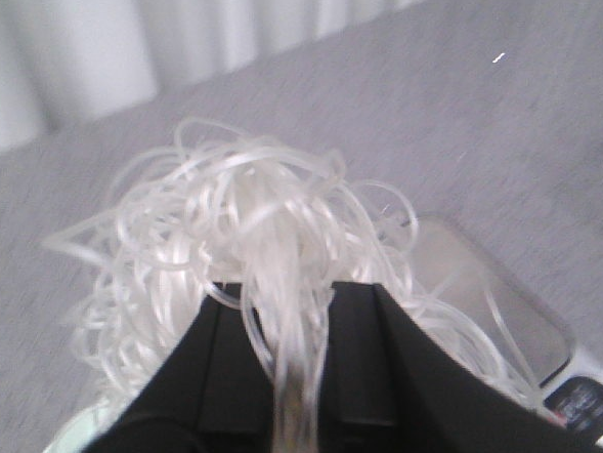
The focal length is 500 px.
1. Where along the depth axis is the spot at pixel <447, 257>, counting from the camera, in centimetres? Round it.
about 37 centimeters
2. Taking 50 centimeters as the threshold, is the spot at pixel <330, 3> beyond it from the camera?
yes
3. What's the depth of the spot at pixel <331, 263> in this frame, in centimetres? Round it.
about 13 centimeters
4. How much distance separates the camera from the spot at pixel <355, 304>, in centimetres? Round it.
about 11 centimeters
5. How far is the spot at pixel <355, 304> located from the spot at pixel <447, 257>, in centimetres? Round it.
about 28 centimeters
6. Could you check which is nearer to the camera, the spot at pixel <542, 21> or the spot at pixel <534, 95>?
the spot at pixel <534, 95>
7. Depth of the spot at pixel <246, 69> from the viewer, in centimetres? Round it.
about 61 centimeters
